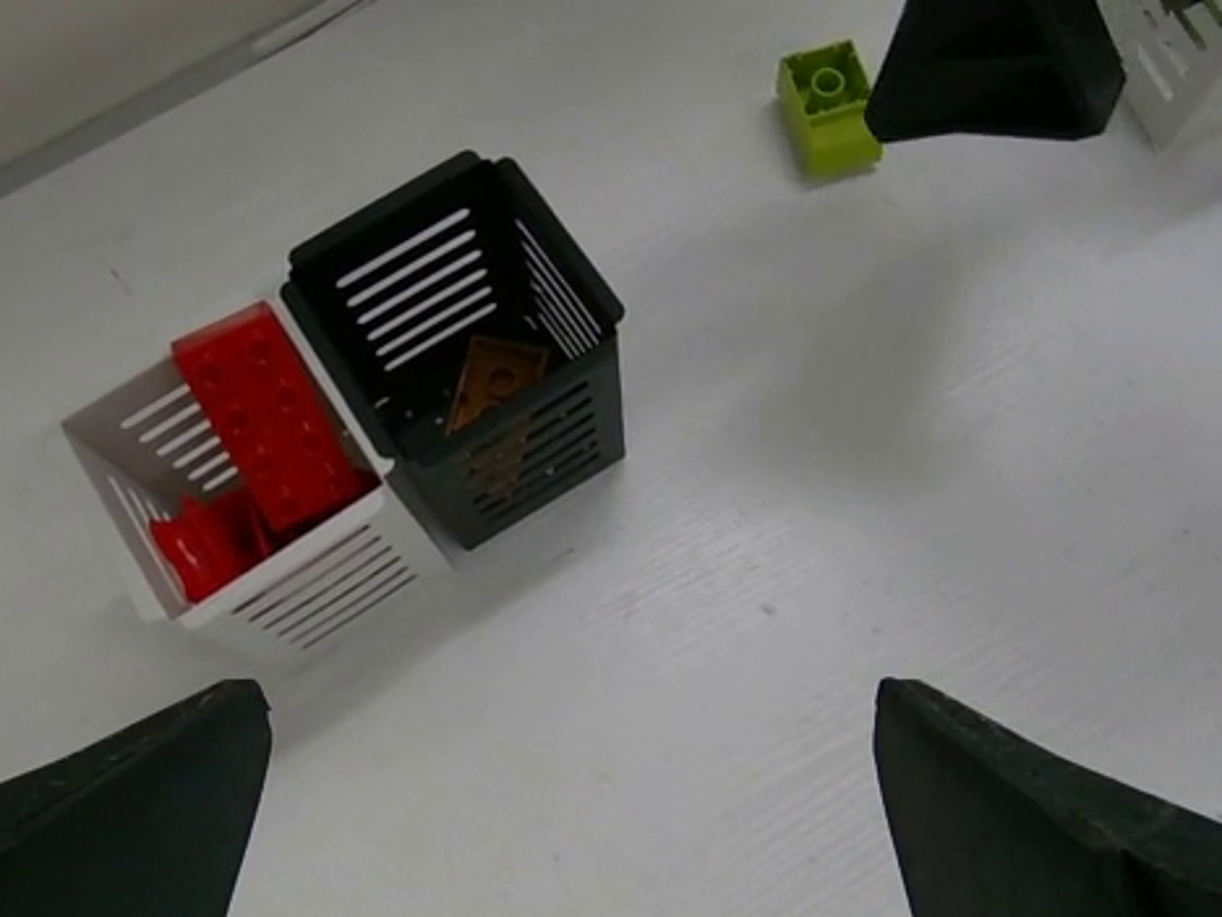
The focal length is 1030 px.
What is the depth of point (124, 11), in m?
0.444
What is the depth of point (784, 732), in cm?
38.2
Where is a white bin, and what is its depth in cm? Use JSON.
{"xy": [144, 445], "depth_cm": 34.1}
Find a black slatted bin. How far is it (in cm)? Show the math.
Location: (458, 259)
Endpoints: (386, 198), (568, 488)
Size in pixels = √((568 − 386)² + (488 − 198)²) = 342 px
Actual size ≈ 12.3 cm
Depth = focal length × actual size ÷ size in pixels = 1030 × 12.3 ÷ 342 = 37.0 cm
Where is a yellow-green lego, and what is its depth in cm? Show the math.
Location: (823, 79)
Endpoints: (814, 51), (845, 175)
Size in pixels = √((845 − 814)² + (175 − 51)²) = 128 px
Actual size ≈ 5.2 cm
Depth = focal length × actual size ÷ size in pixels = 1030 × 5.2 ÷ 128 = 41.8 cm
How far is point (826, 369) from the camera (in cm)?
41.4
